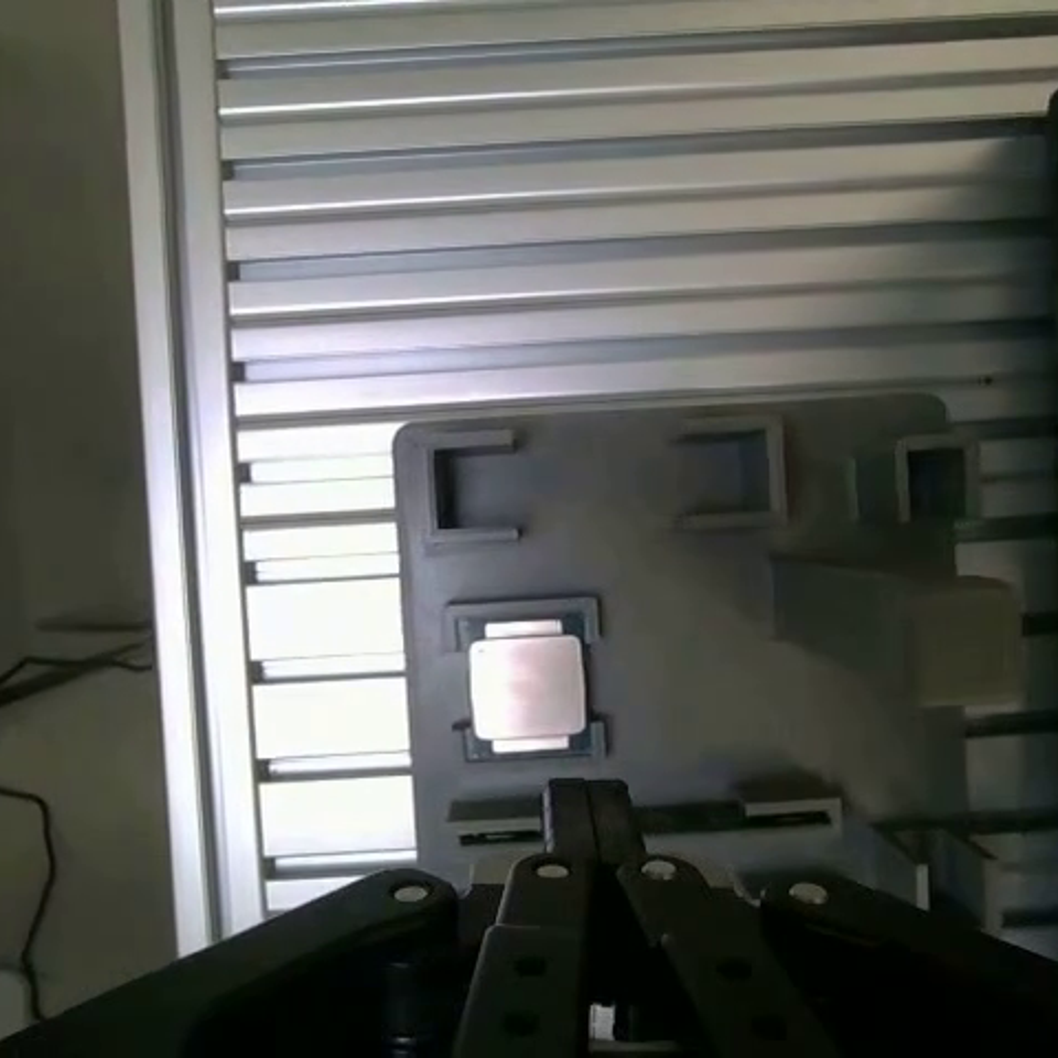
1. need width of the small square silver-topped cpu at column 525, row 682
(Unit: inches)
1.6 inches
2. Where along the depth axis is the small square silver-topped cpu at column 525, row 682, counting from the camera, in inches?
12.5 inches
